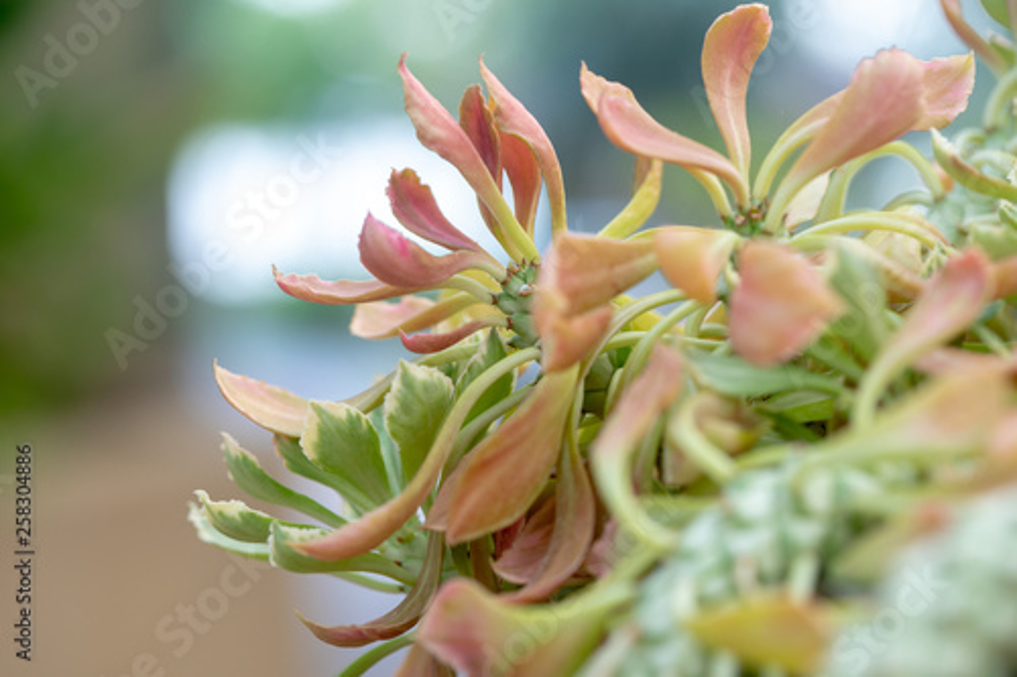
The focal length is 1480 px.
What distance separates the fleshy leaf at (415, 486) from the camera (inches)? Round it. 11 in
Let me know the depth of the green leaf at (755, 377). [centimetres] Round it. 25 cm
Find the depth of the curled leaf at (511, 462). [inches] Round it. 11 in
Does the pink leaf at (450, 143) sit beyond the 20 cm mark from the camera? yes
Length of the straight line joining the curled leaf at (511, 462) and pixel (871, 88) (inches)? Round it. 4 in
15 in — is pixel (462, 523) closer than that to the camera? yes
